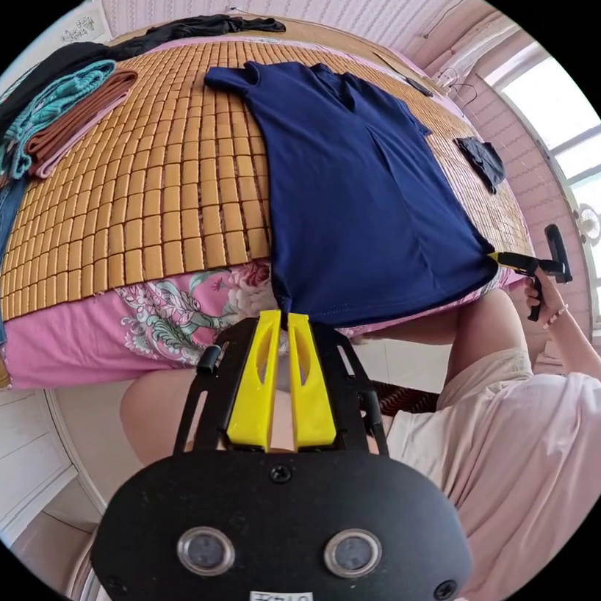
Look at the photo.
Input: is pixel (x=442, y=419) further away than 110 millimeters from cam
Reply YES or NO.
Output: YES
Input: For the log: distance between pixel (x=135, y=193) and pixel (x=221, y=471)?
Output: ~374 millimeters
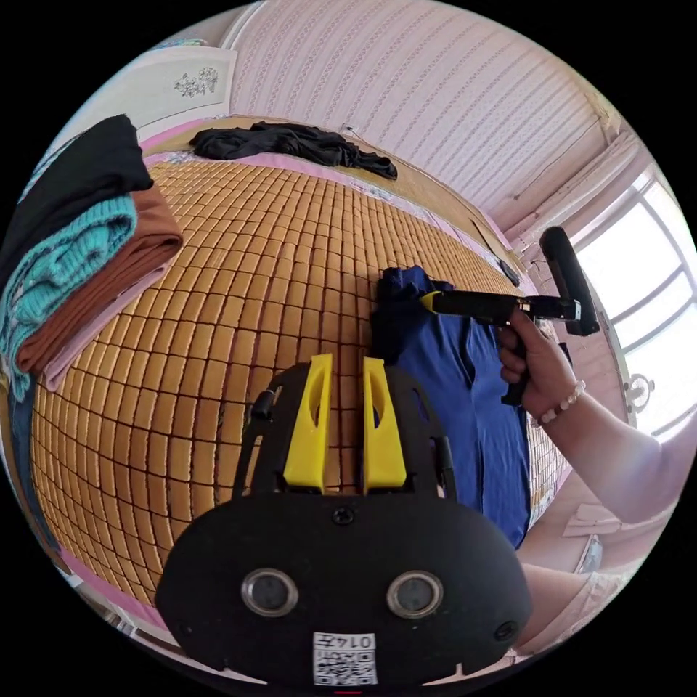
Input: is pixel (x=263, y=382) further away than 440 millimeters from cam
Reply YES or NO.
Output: NO
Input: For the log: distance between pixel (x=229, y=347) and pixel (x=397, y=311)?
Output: ~247 millimeters
